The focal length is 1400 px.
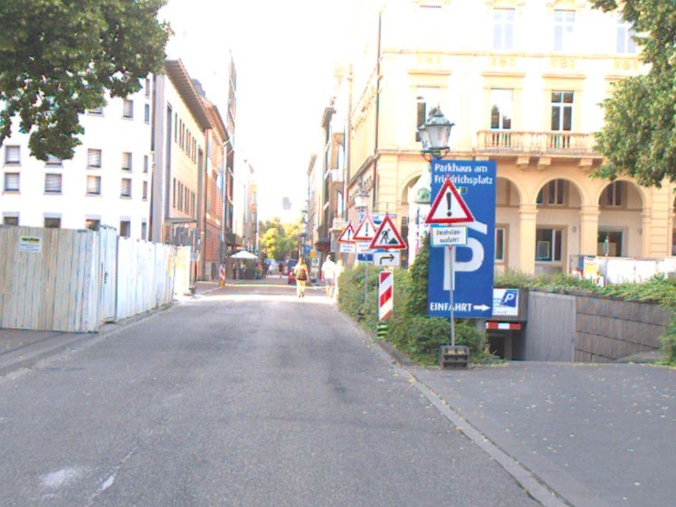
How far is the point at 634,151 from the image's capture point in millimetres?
38270

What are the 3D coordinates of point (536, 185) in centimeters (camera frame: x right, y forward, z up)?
(1036, 7409, 335)

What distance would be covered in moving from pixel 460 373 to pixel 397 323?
7.66 m

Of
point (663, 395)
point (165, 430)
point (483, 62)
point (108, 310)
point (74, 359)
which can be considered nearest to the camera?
point (165, 430)

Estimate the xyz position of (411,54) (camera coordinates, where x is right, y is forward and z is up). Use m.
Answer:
(3.82, 73.93, 9.98)

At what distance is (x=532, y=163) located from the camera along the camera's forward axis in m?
74.1

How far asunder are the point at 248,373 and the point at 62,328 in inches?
359

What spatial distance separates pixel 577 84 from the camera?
74.2 metres

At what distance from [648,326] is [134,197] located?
4368cm

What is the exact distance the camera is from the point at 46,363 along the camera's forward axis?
21.9 meters

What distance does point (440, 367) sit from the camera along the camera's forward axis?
22.5m

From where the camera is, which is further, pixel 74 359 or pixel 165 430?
pixel 74 359

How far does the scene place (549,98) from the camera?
74.3 m

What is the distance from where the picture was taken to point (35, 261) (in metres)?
28.2

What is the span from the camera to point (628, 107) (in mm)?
37162

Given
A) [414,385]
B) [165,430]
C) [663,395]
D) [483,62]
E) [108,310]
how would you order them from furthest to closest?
1. [483,62]
2. [108,310]
3. [414,385]
4. [663,395]
5. [165,430]

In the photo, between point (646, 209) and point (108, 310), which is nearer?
point (108, 310)

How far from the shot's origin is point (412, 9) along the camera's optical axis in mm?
74016

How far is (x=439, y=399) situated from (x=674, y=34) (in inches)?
853

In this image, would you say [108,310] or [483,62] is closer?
[108,310]

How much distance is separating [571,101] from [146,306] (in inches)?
1548

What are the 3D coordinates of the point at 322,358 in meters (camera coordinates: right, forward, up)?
(-0.27, 24.73, -1.76)

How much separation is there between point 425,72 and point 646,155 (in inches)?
1499
